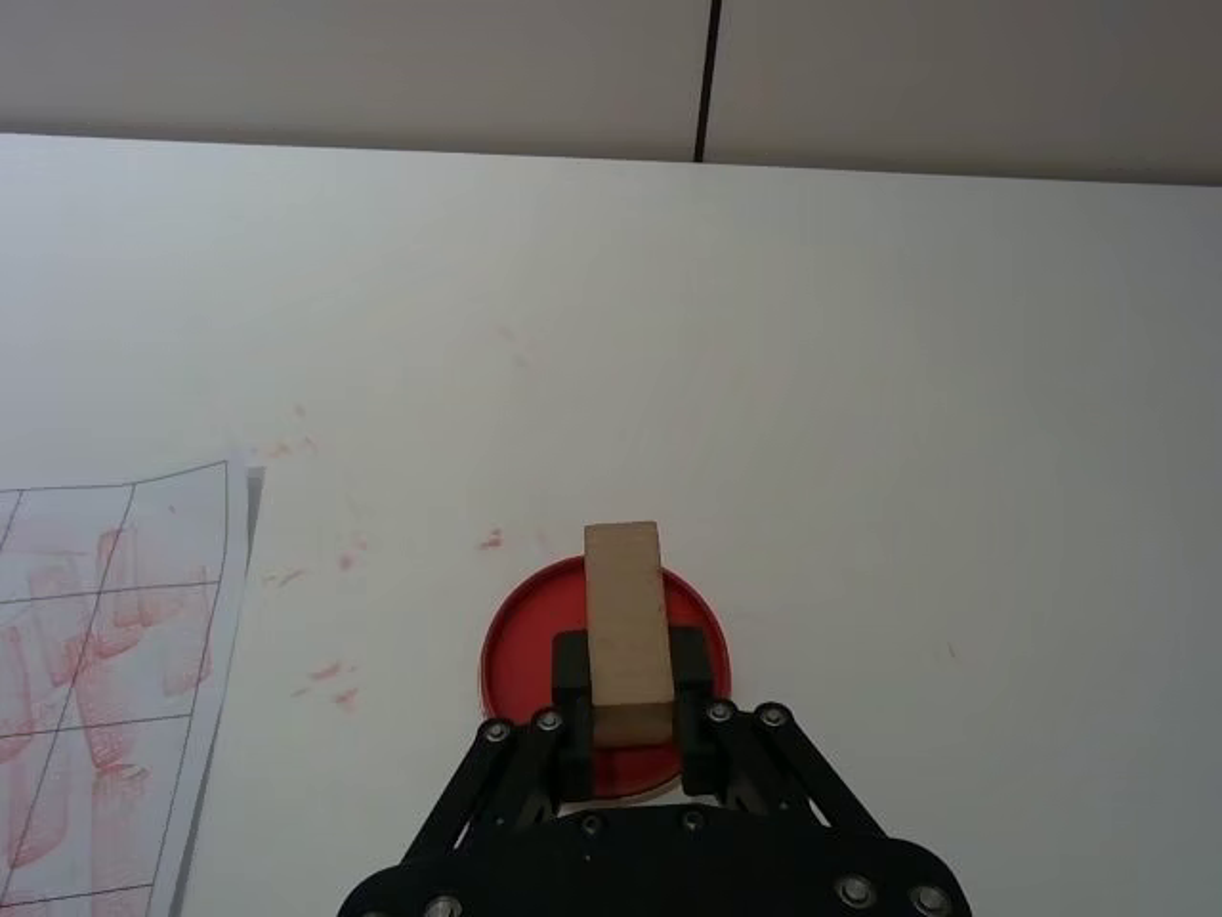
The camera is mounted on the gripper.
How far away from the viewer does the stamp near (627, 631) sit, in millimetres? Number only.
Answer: 164
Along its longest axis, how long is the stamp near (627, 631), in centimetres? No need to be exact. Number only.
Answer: 5
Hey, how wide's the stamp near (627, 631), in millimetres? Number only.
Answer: 17
